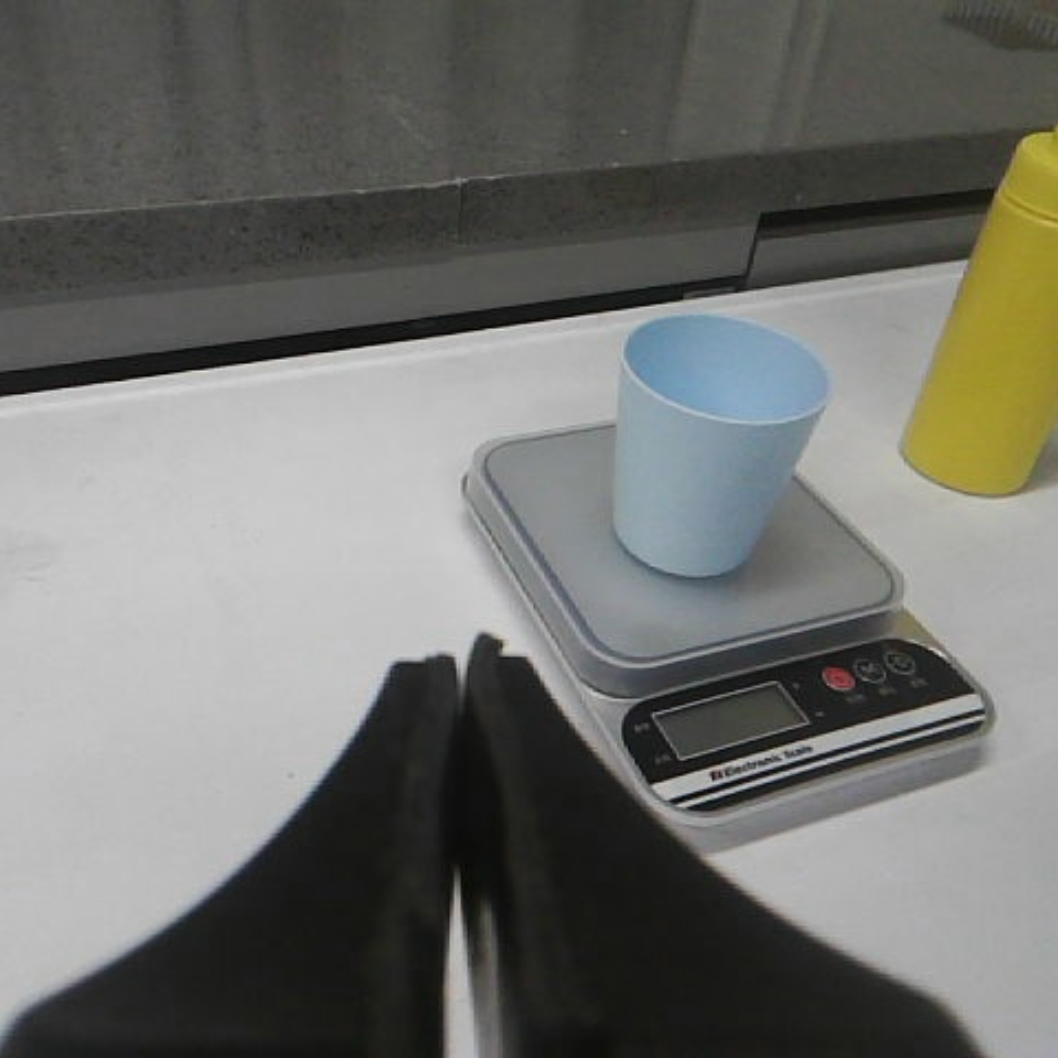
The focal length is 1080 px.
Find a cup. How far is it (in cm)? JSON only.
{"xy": [724, 397], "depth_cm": 43.0}
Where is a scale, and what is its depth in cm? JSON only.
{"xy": [768, 695], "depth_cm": 39.7}
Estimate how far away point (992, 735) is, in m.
0.416
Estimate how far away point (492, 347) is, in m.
0.632
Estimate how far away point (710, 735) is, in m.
0.381
